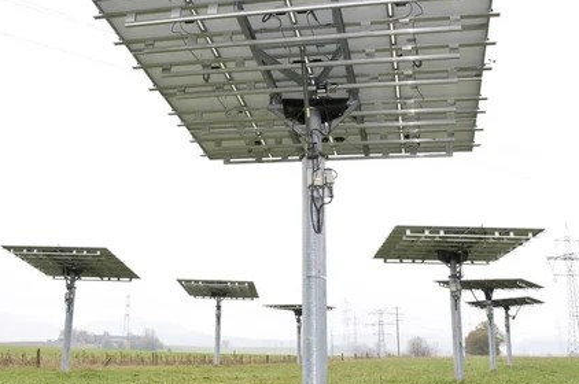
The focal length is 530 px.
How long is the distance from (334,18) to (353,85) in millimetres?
1781

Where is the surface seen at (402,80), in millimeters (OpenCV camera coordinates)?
(2708, -2688, 12870)

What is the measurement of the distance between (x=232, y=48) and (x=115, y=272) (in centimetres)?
2597

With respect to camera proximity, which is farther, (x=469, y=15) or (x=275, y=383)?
(x=275, y=383)

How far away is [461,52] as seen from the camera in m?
12.0

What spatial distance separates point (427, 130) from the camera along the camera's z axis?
14631 millimetres

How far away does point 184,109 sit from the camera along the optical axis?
14.1 metres

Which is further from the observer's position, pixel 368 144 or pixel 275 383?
pixel 275 383

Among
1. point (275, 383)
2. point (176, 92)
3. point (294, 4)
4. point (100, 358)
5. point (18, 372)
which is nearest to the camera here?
point (294, 4)

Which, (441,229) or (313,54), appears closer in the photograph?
(313,54)

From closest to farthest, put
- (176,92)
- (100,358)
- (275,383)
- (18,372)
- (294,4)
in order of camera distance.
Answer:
(294,4)
(176,92)
(275,383)
(18,372)
(100,358)

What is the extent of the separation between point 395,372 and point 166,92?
2709 cm

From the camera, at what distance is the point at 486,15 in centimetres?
1052

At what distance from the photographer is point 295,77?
12173mm

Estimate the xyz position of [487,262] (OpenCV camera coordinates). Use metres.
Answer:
(11.24, 4.00, 30.65)

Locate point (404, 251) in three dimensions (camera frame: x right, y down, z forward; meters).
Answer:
(6.14, 3.19, 28.82)

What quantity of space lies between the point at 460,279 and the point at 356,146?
14.4 metres

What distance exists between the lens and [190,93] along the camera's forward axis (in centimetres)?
1302

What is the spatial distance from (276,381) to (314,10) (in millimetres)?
19572

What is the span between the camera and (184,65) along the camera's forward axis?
12.3 m

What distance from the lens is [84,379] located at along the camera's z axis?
25.4 meters

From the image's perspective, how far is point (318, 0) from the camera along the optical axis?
10380mm

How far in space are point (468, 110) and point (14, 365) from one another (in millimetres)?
35433
